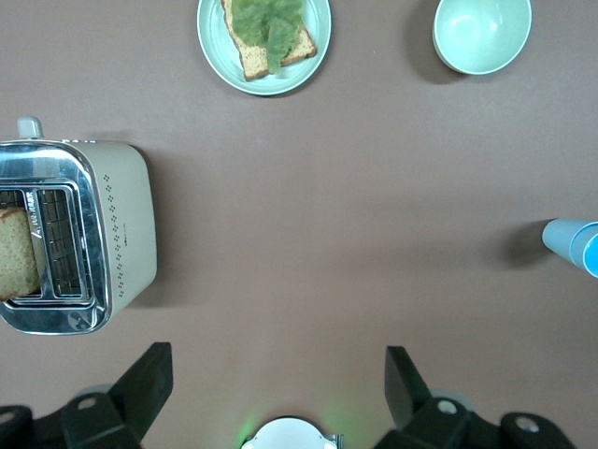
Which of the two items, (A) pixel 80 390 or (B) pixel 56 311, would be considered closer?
(B) pixel 56 311

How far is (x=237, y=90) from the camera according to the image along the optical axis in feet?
1.90

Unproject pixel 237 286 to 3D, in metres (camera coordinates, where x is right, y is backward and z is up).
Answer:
(-0.115, -0.649, -0.104)

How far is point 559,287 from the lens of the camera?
0.65 m

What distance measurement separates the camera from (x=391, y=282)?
0.64 metres

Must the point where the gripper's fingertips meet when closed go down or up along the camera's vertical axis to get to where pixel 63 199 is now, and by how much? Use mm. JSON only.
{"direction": "up", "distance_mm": 99}

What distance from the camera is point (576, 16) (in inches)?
21.70

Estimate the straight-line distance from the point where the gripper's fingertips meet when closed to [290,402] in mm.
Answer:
601

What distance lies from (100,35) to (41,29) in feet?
0.30

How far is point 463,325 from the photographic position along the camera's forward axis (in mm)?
662

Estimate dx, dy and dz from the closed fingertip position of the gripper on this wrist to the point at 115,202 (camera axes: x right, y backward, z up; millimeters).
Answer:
(-238, -316, 97)

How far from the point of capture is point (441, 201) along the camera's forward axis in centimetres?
61.3

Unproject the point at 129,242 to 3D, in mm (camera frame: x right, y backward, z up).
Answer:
(-246, -514, -20)

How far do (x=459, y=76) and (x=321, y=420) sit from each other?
667 mm

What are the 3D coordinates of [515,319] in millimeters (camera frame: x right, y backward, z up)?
(391, -658, -166)

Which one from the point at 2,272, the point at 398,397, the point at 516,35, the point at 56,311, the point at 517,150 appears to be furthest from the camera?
the point at 517,150

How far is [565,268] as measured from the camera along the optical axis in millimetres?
638

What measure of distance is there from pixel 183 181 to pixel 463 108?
476mm

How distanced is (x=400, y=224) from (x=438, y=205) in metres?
0.07

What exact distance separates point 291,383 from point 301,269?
8.98 inches

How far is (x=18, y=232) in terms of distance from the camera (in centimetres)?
43.6

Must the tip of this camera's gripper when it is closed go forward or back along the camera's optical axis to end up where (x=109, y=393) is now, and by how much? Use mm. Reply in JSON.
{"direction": "back", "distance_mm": 48}

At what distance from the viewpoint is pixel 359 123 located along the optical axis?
0.59 m

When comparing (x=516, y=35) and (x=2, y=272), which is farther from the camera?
(x=516, y=35)

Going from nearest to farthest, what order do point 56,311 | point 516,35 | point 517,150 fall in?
point 56,311 < point 516,35 < point 517,150

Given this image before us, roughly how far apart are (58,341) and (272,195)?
0.49 m

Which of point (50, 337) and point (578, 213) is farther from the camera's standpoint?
point (50, 337)
